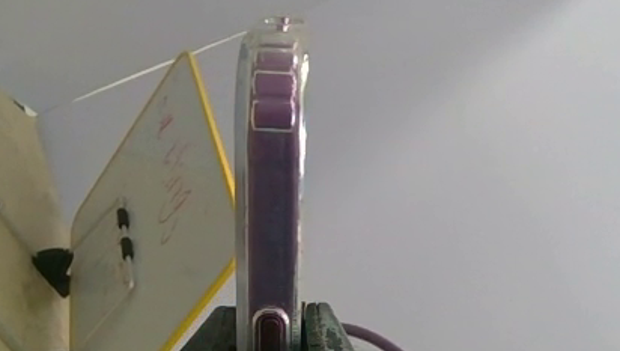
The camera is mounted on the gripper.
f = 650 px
farther one between the point at <404, 219> and the point at <325, 342>:
the point at <404, 219>
measured depth of the point at <441, 136>:
89.7cm
the point at <444, 228> camera depth:
85.6cm
d(the point at <316, 283>, the point at <373, 271>):
7.7cm
range to the point at <316, 283>:
84.6cm
